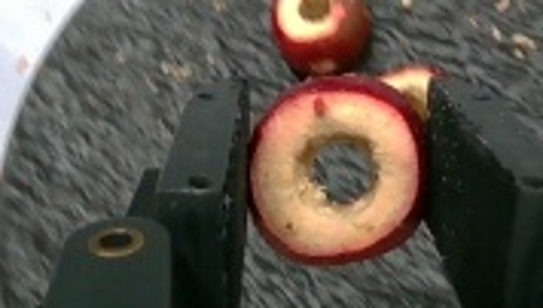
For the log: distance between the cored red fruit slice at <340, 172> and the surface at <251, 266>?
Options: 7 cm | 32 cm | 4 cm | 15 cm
4 cm
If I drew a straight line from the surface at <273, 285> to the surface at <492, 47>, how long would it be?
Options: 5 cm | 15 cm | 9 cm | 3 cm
9 cm
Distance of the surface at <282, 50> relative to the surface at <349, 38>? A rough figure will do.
2 cm.
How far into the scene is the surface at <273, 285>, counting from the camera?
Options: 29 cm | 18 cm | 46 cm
18 cm
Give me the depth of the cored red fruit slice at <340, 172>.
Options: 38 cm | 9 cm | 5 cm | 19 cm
19 cm
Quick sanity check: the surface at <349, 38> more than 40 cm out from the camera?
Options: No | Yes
No
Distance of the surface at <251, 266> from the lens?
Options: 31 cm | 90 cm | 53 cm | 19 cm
19 cm
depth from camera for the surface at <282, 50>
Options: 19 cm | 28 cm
19 cm
